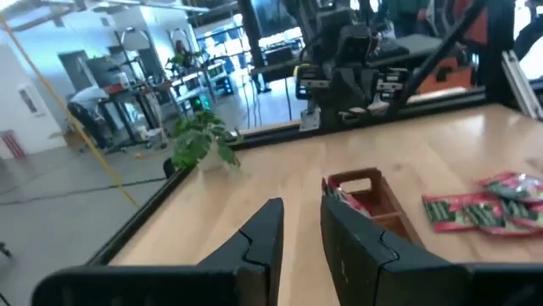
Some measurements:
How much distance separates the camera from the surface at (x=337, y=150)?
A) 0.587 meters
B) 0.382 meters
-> A
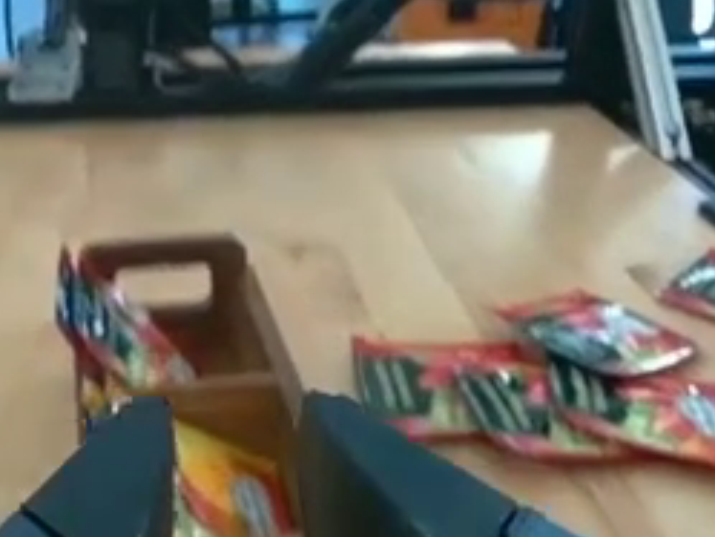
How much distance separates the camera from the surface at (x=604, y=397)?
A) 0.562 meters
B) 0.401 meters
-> B
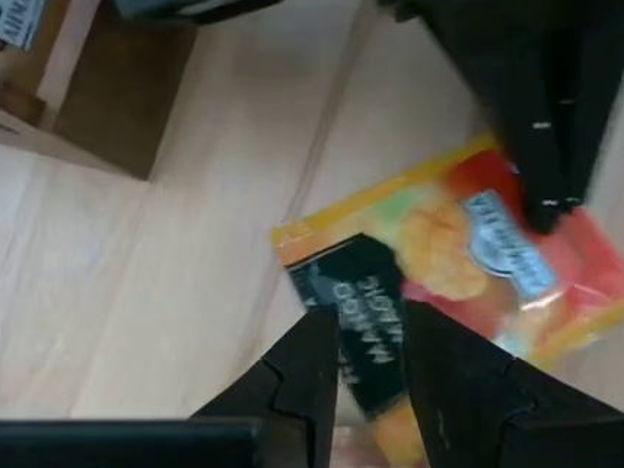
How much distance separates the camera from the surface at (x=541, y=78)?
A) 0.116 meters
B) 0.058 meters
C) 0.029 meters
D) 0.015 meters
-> A
